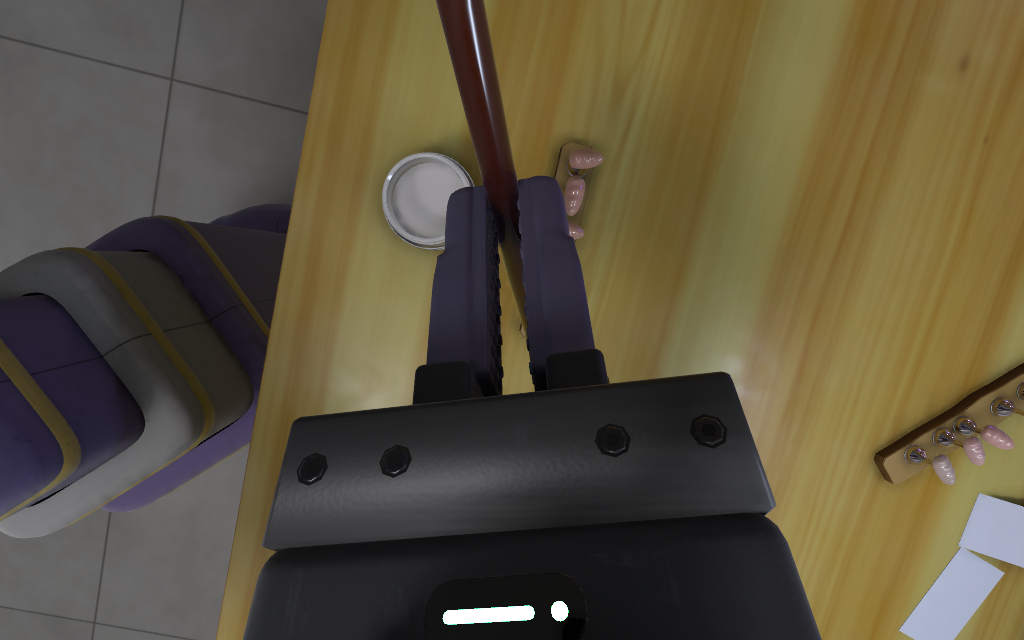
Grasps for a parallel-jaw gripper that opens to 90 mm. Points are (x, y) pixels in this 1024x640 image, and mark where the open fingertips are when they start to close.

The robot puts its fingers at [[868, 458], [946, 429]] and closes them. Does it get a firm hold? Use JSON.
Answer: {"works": false, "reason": "blocked"}

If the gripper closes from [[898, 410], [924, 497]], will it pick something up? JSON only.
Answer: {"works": true}

